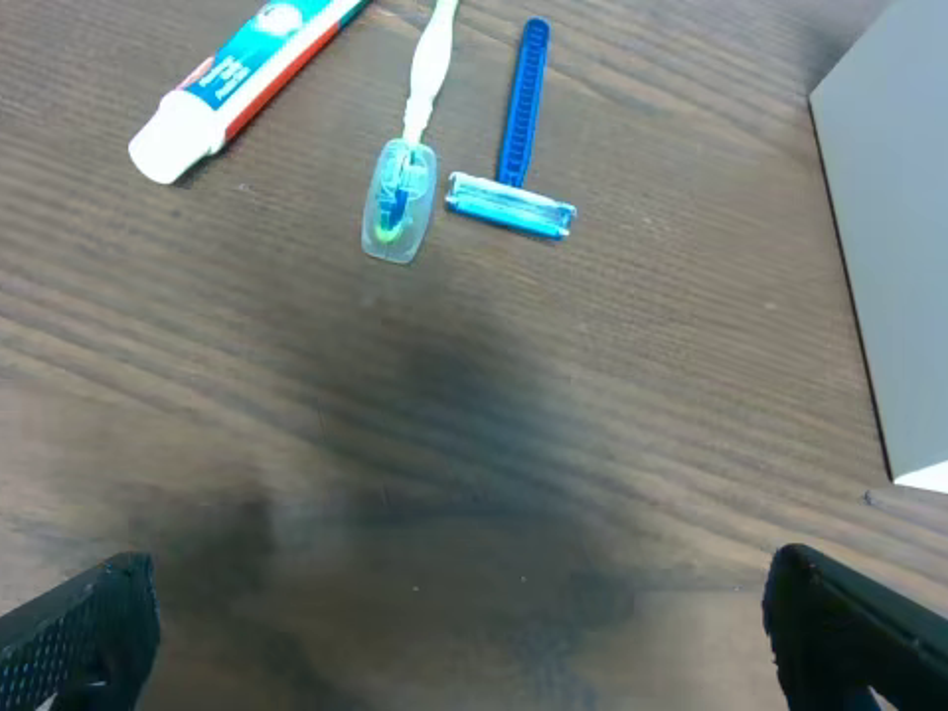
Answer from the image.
When adding a border on one side to centre the teal toothpaste tube, which side is left without a border, right or left? right
Suppose a half-photo thumbnail must exclude the teal toothpaste tube. Which half, right or left, should it show? right
